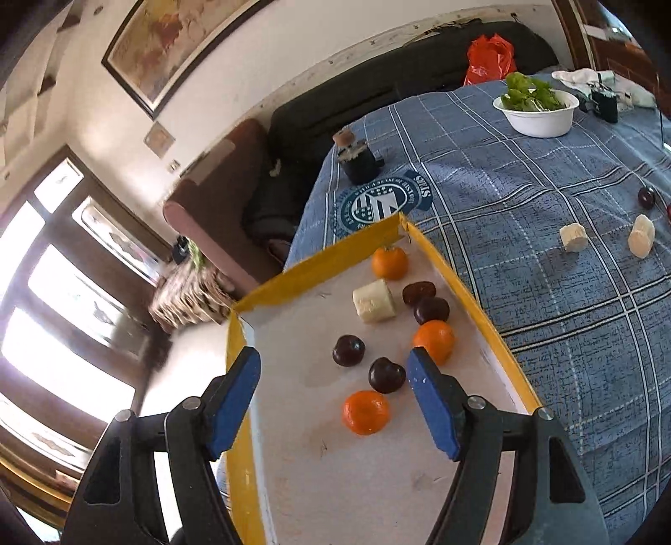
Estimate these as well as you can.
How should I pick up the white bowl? Grip it gently by the rim and keep it level so the greens don't spill out.
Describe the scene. A gripper with blue-padded fingers is over a yellow-rimmed tray holding small orange and dark round items and a pale chunk. The tray is by a blue checked cloth with a white bowl of greens, dark containers and more pale chunks on it. Behind are a dark sofa, a framed picture and a door with bright glass panes.
which one is more distant the white chunk located at (373,301) or the yellow-rimmed tray located at (470,304)
Format: JSON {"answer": "white chunk"}
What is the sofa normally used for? Sitting and relaxing.
